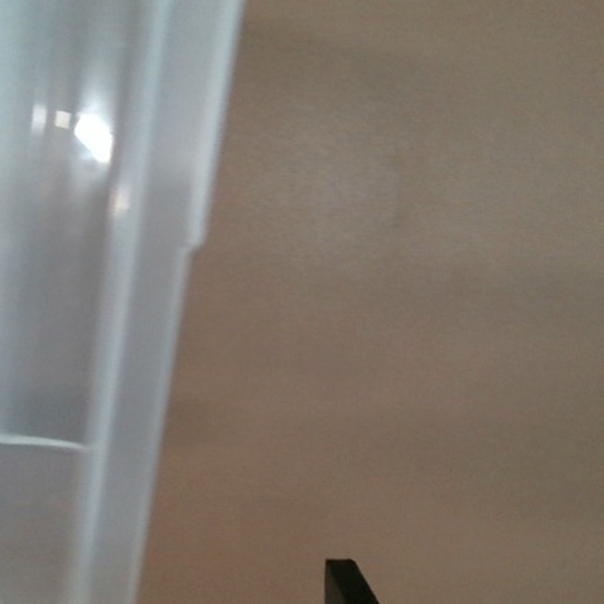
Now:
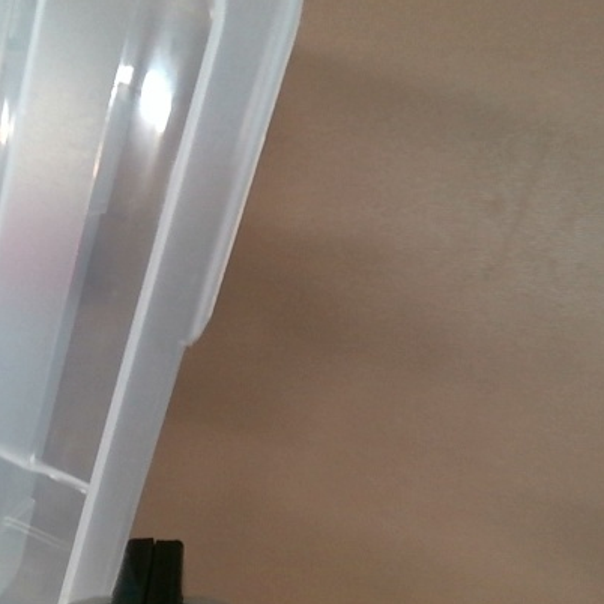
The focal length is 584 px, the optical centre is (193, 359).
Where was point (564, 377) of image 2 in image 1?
[472, 304]
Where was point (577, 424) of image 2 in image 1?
[487, 341]
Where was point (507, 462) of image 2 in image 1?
[439, 386]
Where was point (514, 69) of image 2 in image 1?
[400, 36]
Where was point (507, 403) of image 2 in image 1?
[432, 335]
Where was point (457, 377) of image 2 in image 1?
[390, 321]
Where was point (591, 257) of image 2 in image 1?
[479, 197]
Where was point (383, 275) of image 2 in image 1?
[315, 238]
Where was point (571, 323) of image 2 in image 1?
[472, 256]
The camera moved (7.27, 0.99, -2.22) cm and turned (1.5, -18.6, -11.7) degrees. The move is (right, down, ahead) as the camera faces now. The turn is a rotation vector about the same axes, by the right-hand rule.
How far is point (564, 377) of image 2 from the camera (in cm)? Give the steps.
Match in image 1: (472, 304)
Lens distortion: small
With the camera's turn undone = (472, 304) rotated by (-1.5, 18.6, 11.7) degrees = (764, 403)
Parallax in x = 764 - 564 = 200 px
Pixels from centre = 764 - 193 = 571 px
Depth = (focal length * move right - pixels from centre * move ahead) / parallax = (584 * 7.27 - 571 * (-2.22)) / 200 = (4245.68 - (-1267.62)) / 200 = 5513.3 / 200 = 27.6 cm
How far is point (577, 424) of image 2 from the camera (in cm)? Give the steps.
Match in image 1: (487, 341)
Lens distortion: small
With the camera's turn undone = (487, 341) rotated by (-1.5, 18.6, 11.7) degrees = (777, 453)
Parallax in x = 777 - 577 = 200 px
Pixels from centre = 777 - 193 = 584 px
Depth = (focal length * move right - pixels from centre * move ahead) / parallax = (584 * 7.27 - 584 * (-2.22)) / 200 = (4245.68 - (-1296.48)) / 200 = 5542.16 / 200 = 27.7 cm
